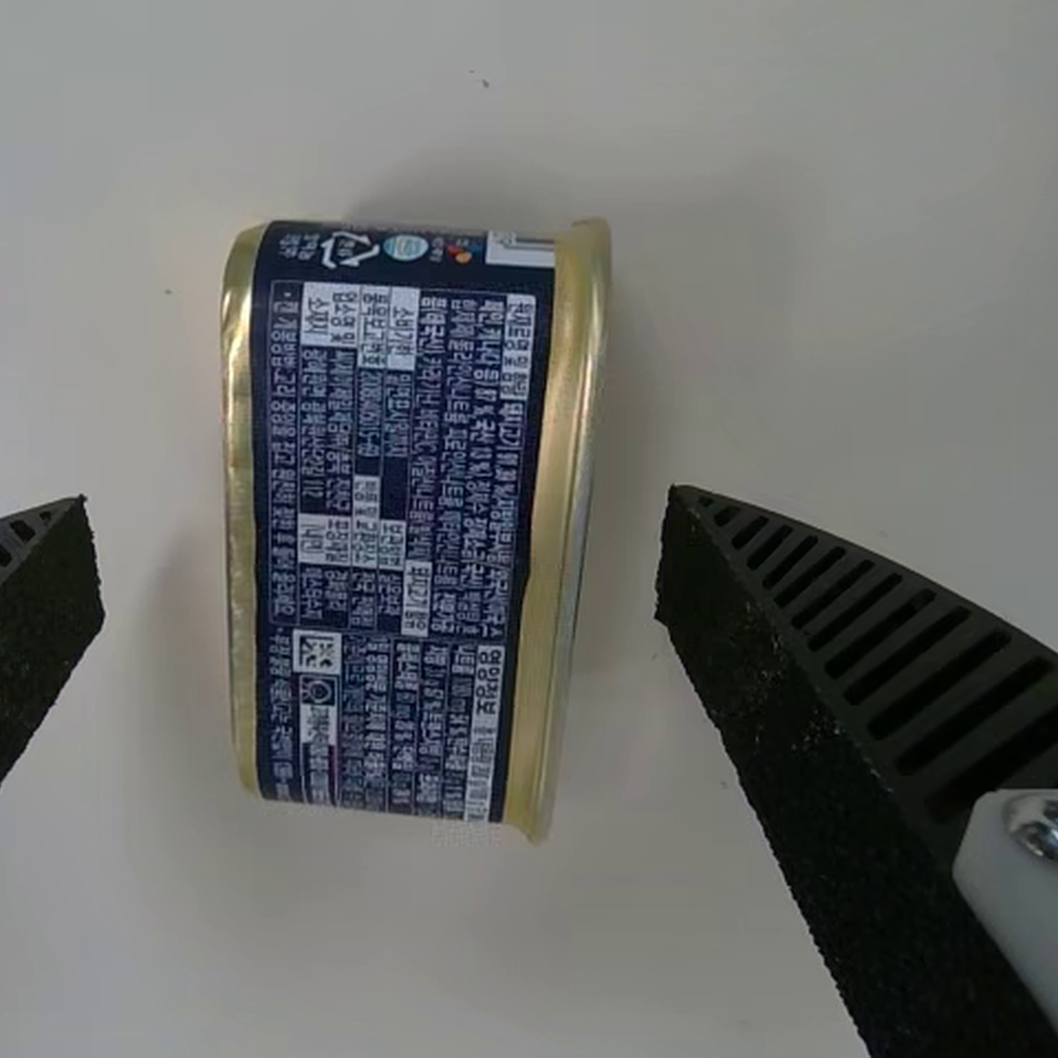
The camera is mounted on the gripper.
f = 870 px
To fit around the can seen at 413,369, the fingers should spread 5.1 cm.
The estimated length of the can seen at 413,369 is 8.9 cm.
